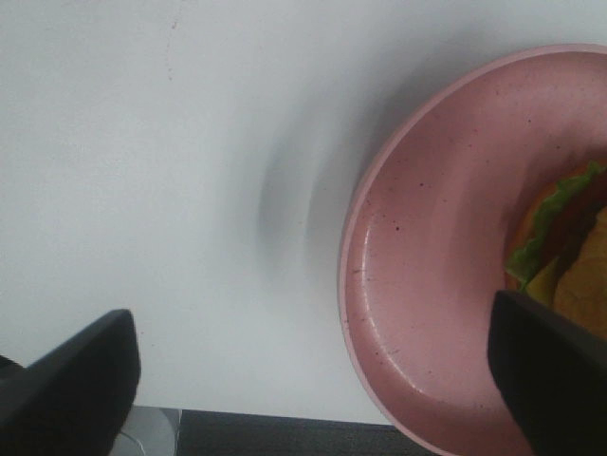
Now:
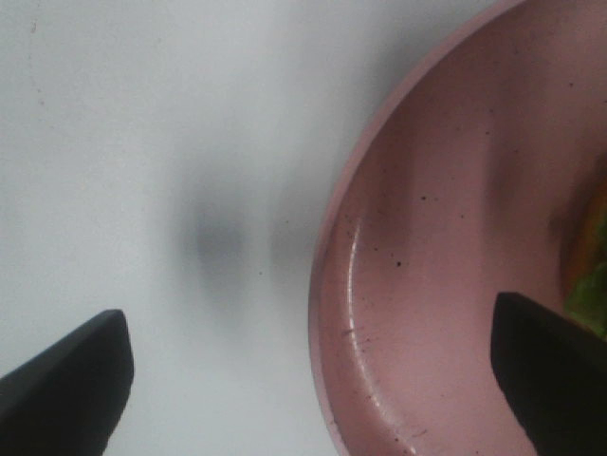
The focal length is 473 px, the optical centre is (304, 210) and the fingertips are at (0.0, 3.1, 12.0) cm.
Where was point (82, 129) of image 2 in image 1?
[195, 102]
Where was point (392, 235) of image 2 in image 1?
[396, 207]
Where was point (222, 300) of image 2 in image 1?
[270, 240]
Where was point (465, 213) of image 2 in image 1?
[447, 199]
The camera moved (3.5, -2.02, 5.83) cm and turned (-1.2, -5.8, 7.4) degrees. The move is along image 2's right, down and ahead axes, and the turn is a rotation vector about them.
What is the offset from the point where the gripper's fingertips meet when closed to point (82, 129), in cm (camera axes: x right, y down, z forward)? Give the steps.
Same point in image 1: (195, 102)
Lens distortion: small
With the camera's turn undone = (195, 102) rotated by (1.2, 5.8, -7.4) degrees = (231, 105)
Shift in x = 231 − 82 = 149 px
Pixels from centre = 231 − 304 = -73 px
Depth = (focal length × move right − pixels from centre × move ahead) / shift = (473 × 3.5 − (-73) × 5.83) / 149 = (1655.5 − (-425.59)) / 149 = 2081.09 / 149 = 14.0 cm
Right of the camera = (x − centre x) × depth / focal length = (82 − 304) × 14.0 / 473 = -6.6 cm
Down from the camera = (y − centre y) × depth / focal length = (129 − 210) × 14.0 / 473 = -2.4 cm
Offset = (right, down, depth) − fingertips = (-6.6, -2.4, 14.0) − (0.0, 3.1, 12.0) = (-6.6, -5.5, 2.0) cm
Between the fingers? no
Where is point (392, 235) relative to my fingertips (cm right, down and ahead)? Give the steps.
Same point in image 1: (396, 207)
Lens distortion: small
With the camera's turn undone = (396, 207) rotated by (1.2, 5.8, -7.4) degrees = (445, 182)
Shift in x = 445 − 392 = 53 px
Pixels from centre = 445 − 304 = 141 px
Depth = (focal length × move right − pixels from centre × move ahead) / shift = (473 × 3.5 − 141 × 5.83) / 53 = (1655.5 − 822.03) / 53 = 833.47 / 53 = 15.7 cm
Right of the camera = (x − centre x) × depth / focal length = (392 − 304) × 15.7 / 473 = 2.9 cm
Down from the camera = (y − centre y) × depth / focal length = (235 − 210) × 15.7 / 473 = 0.8 cm
Offset = (right, down, depth) − fingertips = (2.9, 0.8, 15.7) − (0.0, 3.1, 12.0) = (2.9, -2.3, 3.7) cm
Between the fingers? no
